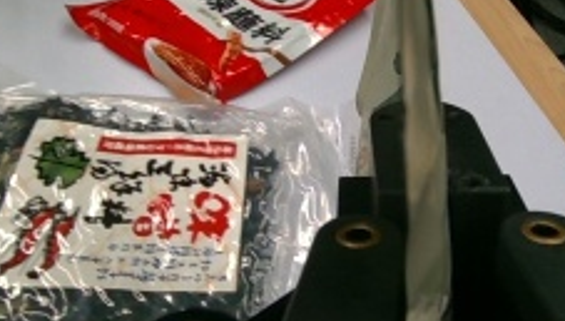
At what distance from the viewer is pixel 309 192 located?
0.33m

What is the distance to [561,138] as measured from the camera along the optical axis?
1.269 feet

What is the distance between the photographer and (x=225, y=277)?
29.4 centimetres

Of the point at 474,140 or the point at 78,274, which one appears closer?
the point at 474,140

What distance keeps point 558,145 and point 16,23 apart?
0.41 metres

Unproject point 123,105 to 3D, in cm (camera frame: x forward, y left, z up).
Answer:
(36.1, 9.9, 3.6)

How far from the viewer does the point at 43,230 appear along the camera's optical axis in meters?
0.30

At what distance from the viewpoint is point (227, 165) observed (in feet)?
1.08

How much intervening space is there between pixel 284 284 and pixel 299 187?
0.201 ft

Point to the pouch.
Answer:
(406, 60)

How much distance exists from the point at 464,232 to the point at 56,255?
0.26 metres

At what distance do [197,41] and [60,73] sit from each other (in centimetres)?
9.4

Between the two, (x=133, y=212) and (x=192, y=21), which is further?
(x=192, y=21)

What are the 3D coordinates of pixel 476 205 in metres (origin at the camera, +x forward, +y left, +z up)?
(0.076, -0.028, -0.007)

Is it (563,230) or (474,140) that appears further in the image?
(474,140)

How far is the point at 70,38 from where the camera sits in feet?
1.37

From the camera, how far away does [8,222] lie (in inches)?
11.73

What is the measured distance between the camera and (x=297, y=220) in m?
0.32
